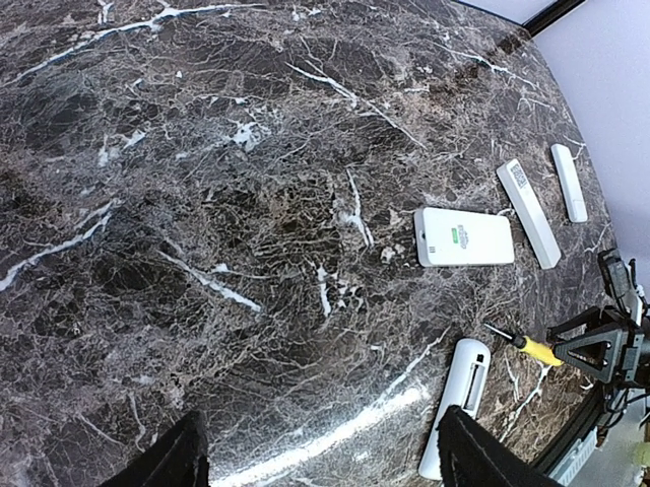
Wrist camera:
lateral gap to the screwdriver:
25.1cm right
TCP to the screwdriver along tool axis:
19.3cm
